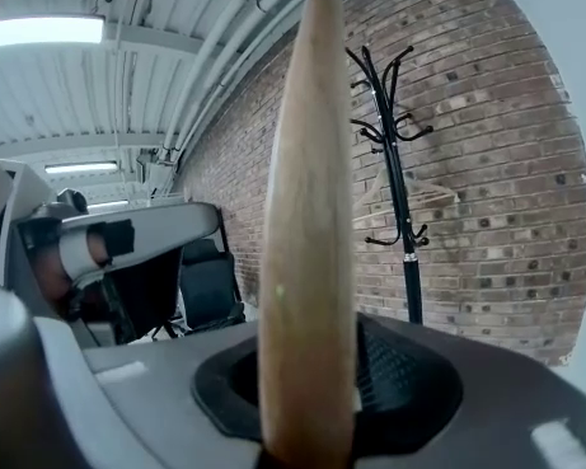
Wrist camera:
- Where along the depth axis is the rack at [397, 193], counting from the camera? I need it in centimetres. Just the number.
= 50.6
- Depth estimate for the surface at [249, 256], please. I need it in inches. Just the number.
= 69.0
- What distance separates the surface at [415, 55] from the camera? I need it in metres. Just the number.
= 0.484
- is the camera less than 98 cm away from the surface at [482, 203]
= Yes.
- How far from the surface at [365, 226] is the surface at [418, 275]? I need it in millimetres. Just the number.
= 369
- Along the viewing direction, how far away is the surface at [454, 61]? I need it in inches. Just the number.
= 15.2
